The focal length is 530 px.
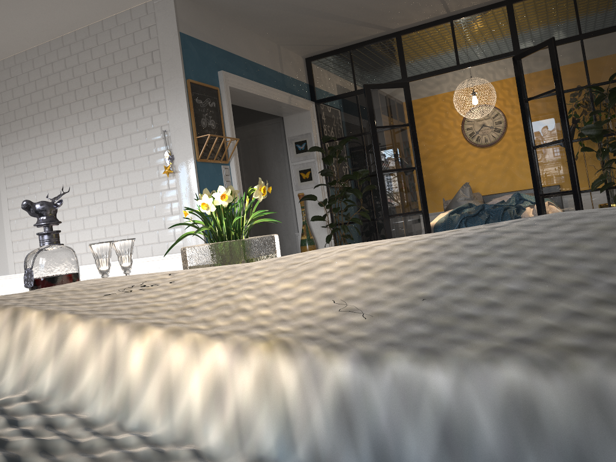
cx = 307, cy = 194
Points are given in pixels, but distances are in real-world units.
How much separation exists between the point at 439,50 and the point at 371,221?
2.34 m

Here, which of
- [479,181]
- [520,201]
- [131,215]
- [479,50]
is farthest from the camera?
[479,181]

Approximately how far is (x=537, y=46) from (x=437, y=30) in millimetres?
1261

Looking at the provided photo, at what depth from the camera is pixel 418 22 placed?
6.64 m

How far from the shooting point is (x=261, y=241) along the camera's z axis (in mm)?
1568

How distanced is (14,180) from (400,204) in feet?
14.6

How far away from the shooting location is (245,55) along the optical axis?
5.95 metres

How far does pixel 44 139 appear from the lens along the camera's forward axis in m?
5.68

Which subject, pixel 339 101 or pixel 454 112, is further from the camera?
pixel 454 112

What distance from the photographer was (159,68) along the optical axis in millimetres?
4983

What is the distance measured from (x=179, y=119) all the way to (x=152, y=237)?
3.76ft

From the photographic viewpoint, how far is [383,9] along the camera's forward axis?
239 inches

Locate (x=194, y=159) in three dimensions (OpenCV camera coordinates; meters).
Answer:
(-1.03, -0.32, 4.83)

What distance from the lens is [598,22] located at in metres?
5.88

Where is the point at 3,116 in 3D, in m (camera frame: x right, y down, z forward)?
(-3.41, -0.88, 5.97)

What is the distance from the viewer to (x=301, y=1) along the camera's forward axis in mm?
5534

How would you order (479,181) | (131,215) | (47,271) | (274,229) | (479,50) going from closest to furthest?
(47,271) < (131,215) < (479,50) < (274,229) < (479,181)

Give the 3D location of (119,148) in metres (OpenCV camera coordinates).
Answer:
(-1.85, -0.45, 5.22)

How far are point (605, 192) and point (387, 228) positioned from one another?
7.98 ft

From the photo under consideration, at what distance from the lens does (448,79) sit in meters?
9.20

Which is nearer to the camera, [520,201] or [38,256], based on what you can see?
[38,256]

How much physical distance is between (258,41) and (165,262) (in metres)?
2.87

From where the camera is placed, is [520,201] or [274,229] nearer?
[520,201]
